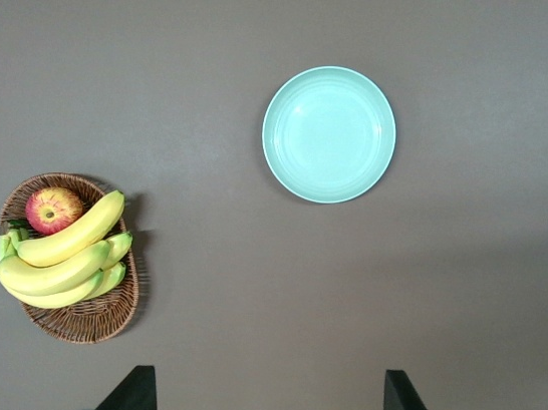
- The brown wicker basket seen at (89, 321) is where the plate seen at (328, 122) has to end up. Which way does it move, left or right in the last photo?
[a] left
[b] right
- [a] left
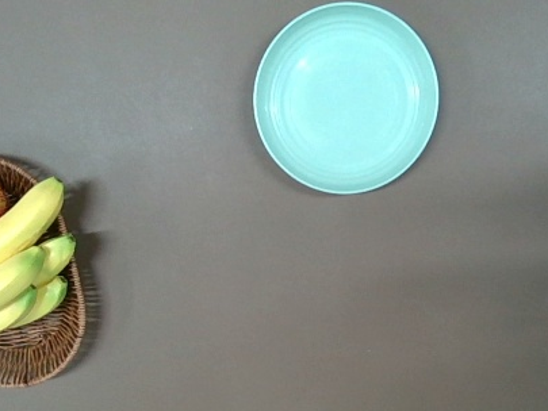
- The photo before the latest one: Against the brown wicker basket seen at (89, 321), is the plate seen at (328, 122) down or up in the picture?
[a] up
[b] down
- [a] up
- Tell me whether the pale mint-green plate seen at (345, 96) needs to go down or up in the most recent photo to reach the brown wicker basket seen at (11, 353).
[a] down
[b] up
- [a] down
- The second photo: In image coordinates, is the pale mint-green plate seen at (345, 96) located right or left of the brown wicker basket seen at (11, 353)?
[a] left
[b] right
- [b] right
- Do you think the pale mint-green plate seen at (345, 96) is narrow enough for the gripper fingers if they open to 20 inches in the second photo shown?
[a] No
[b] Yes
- [b] Yes
